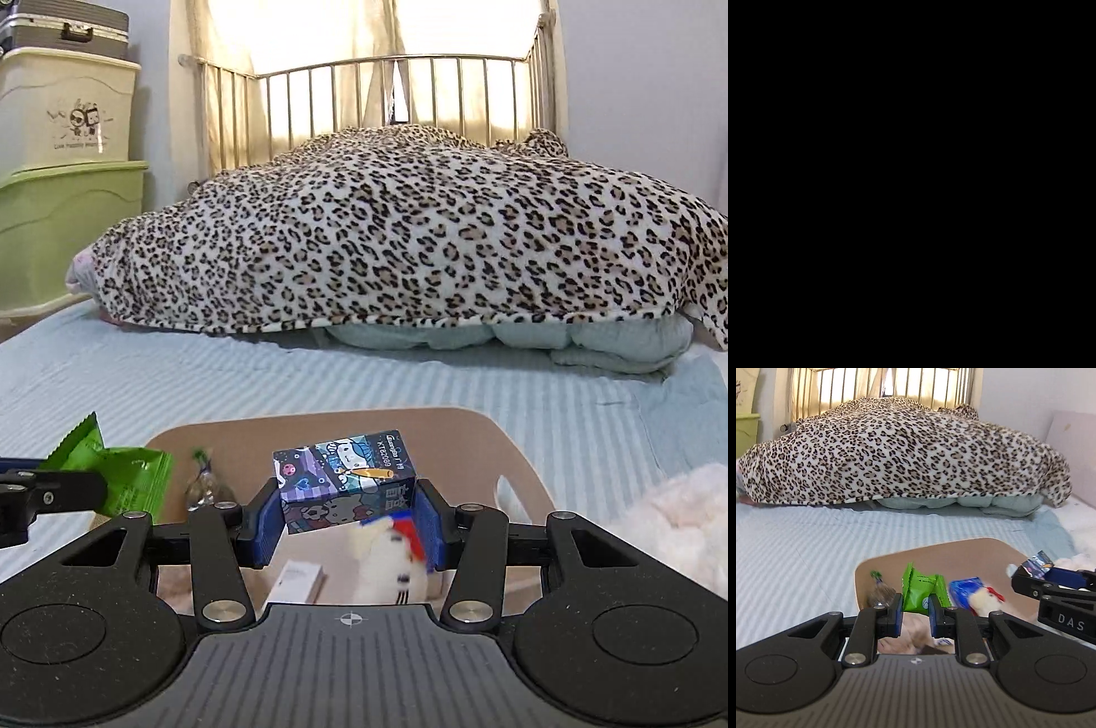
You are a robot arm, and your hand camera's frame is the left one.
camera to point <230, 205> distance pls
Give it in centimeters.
Roughly 81.1 cm from the viewpoint.
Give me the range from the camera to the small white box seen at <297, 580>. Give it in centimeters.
Roughly 30.6 cm.
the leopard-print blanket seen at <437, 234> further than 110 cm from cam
No
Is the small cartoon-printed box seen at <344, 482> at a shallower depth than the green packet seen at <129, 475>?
Yes
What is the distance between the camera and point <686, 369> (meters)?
0.554 m.
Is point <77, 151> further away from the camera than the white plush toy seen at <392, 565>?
Yes
